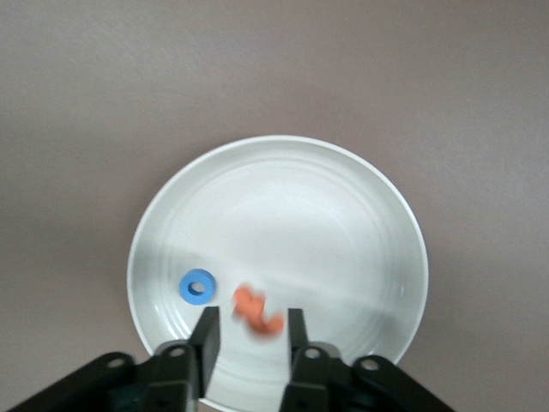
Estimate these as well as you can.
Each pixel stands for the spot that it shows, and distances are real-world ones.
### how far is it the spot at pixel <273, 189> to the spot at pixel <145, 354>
0.162 m.

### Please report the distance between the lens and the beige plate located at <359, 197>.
0.224 m.

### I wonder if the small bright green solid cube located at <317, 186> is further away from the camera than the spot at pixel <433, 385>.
I don't see the small bright green solid cube anywhere in the frame.

